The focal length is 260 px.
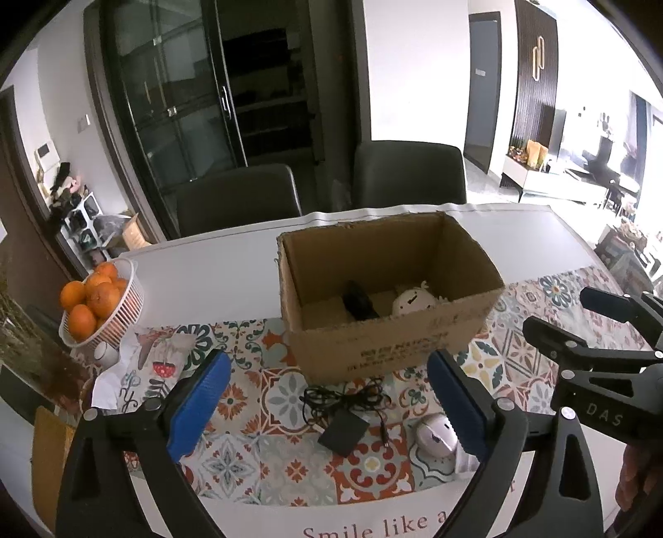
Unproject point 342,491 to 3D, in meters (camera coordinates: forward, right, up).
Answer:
(0.225, 0.016, -0.250)

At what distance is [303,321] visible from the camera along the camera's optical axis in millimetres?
389

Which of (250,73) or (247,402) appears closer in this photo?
(247,402)

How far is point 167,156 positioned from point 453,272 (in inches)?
66.57

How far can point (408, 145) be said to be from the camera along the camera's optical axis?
0.691m

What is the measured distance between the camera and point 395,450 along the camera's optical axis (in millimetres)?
256

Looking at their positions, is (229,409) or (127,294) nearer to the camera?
(229,409)

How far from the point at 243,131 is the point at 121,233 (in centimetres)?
206.5

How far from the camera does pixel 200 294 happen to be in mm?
465

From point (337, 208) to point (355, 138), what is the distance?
1.834 feet

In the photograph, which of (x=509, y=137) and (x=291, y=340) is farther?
(x=509, y=137)

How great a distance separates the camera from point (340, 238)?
32.7 centimetres

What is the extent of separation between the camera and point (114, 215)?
3.949 feet

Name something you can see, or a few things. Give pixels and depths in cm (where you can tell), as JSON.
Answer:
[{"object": "small white cup", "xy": [106, 352]}, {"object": "black adapter", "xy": [344, 433], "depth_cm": 25.7}, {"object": "open cardboard box", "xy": [390, 302]}]

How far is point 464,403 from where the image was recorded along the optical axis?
0.241 ft

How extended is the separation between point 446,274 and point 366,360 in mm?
185

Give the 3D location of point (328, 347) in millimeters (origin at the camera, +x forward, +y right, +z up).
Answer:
(234, 0, -62)

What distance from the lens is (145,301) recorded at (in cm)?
46.6
